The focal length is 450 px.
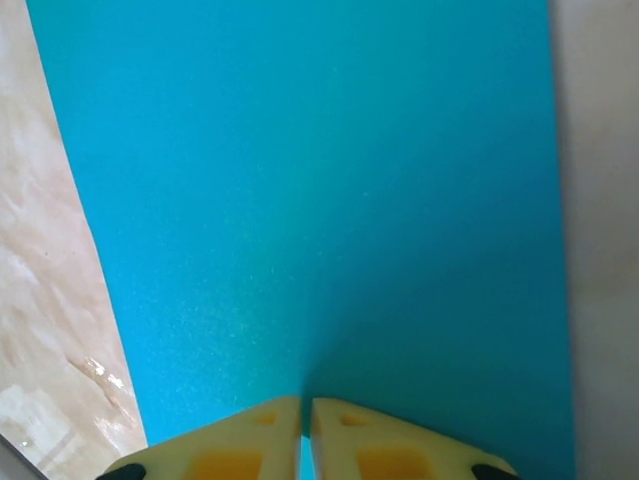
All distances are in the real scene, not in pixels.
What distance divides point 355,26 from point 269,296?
0.161ft

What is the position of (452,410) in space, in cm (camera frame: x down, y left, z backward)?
(2.8, -2.1, -7.2)

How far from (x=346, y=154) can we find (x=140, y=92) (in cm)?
4.7

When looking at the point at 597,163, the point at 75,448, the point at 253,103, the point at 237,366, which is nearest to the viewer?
the point at 597,163

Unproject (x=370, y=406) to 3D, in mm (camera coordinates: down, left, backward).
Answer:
(30, -9, -82)

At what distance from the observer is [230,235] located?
8.7cm

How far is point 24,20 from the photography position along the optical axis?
0.338 ft

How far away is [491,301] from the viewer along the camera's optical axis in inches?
2.53

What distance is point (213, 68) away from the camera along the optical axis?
77mm

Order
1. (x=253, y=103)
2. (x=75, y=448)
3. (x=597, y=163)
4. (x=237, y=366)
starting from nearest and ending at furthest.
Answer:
(x=597, y=163), (x=253, y=103), (x=237, y=366), (x=75, y=448)

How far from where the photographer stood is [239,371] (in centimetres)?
9.7

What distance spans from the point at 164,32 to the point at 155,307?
0.200 feet

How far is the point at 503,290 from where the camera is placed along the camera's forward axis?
0.063 m

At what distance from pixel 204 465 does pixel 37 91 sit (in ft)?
0.320

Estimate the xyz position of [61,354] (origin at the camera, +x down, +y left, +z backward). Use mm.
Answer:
(38, 86, -147)

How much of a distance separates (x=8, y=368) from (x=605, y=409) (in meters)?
0.204

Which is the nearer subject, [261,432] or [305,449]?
[261,432]

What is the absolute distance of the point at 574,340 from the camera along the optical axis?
61 mm

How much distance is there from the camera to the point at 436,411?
0.074m

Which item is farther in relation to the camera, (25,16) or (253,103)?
(25,16)

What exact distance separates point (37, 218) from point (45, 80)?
1.65 inches

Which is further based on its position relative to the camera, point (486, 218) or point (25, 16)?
point (25, 16)

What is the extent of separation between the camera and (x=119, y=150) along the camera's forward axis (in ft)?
0.317
